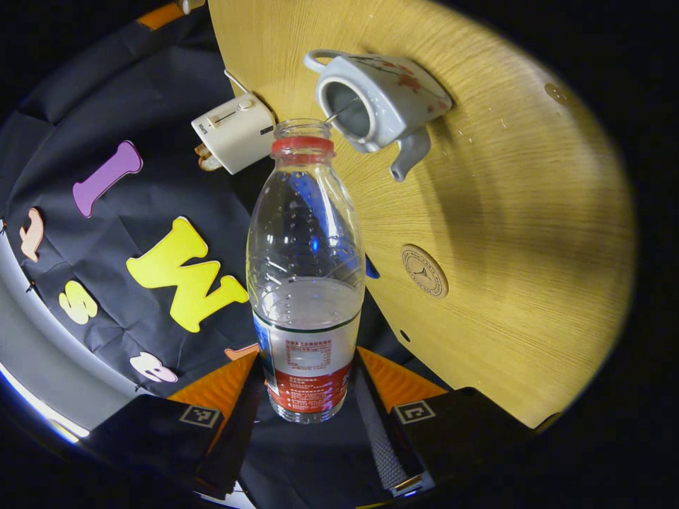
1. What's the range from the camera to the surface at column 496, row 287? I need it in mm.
190 millimetres, roughly.
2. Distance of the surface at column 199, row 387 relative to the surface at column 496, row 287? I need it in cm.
About 26.2 centimetres, straight-line.
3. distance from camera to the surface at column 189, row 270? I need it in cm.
About 53.7 centimetres from the camera.
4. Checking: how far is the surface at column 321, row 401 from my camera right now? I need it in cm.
11.3 centimetres from the camera.
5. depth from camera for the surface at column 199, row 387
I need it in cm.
About 8.0 centimetres.
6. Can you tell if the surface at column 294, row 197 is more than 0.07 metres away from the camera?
yes
